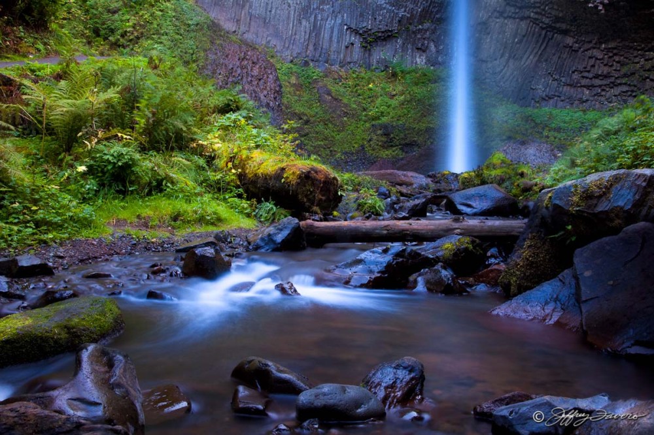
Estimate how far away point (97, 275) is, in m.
4.92
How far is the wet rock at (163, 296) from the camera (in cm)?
450.8
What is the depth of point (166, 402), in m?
2.40
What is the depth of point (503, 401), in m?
2.39
